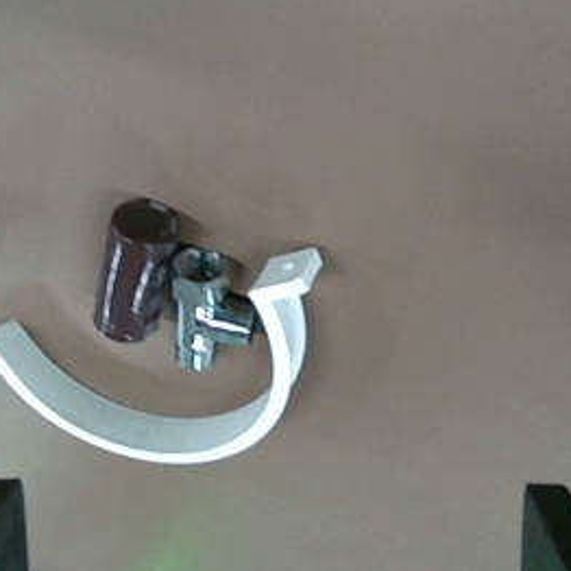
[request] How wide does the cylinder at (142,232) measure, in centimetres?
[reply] Approximately 2.8 cm.
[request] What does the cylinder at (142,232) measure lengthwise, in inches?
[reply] Approximately 2.5 in.
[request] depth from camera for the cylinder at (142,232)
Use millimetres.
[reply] Approximately 348 mm.
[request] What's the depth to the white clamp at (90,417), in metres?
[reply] Approximately 0.429 m.
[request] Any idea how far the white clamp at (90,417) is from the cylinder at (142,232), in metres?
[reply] Approximately 0.133 m.
